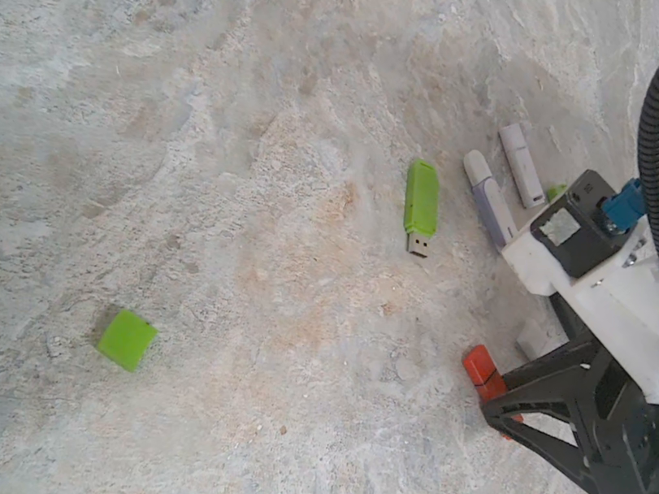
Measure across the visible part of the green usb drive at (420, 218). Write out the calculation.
Physical size ≈ 5.5 cm
Edge pixels: (419, 257), (422, 159)
Apparent size = √((422 - 419)² + (257 - 159)²) = 98 px
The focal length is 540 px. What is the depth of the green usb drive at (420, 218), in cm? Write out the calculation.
Depth = focal length × physical size / apparent size = 540 × 5.5 / 98 = 30.3 cm
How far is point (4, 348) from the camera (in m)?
0.192
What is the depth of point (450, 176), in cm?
34.1
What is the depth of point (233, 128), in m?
0.260
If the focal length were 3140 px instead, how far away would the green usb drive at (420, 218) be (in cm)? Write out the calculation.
Depth = focal length × physical size / apparent size = 3140 × 5.5 / 98 = 176.2 cm
